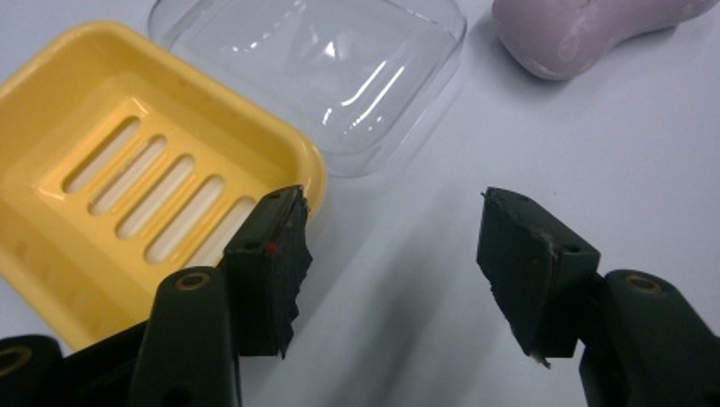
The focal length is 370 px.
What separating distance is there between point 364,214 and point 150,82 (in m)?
0.108

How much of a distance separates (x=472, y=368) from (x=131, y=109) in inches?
7.02

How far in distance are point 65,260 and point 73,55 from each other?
0.083 metres

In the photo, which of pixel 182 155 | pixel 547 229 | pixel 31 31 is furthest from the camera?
pixel 31 31

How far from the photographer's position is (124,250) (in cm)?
14.3

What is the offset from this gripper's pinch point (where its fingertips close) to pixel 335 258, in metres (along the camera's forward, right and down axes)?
(0.031, -0.019, 0.014)

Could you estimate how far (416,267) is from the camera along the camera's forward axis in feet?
0.464

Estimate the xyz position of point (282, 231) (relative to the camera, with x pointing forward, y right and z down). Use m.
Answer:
(0.081, -0.017, 0.006)

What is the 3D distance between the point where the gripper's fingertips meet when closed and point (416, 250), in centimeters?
3.4

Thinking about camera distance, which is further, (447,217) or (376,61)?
(376,61)

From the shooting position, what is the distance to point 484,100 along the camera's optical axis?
0.539 feet

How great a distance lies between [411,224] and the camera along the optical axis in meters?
0.147

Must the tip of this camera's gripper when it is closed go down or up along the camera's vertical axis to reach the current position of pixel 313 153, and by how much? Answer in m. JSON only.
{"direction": "up", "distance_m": 0.024}

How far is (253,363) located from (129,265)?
0.061 meters

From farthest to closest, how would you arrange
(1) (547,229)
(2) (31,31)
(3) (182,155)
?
(2) (31,31), (3) (182,155), (1) (547,229)

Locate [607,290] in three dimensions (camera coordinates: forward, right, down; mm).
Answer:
(67, 45, 16)

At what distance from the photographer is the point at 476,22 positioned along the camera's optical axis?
0.180 m

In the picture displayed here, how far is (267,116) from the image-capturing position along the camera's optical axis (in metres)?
0.127

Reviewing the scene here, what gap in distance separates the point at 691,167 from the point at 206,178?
19.6 cm

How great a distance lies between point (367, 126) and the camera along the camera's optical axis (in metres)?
0.164

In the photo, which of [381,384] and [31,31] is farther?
[31,31]

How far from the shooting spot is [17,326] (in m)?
0.144

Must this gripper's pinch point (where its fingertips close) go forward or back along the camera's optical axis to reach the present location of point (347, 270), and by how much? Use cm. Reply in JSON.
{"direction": "forward", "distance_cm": 3.0}

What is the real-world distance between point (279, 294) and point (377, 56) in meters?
0.137

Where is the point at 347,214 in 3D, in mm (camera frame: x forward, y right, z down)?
(151, -5, 4)

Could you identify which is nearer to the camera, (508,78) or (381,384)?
(381,384)

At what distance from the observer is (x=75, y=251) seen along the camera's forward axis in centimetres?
14.2
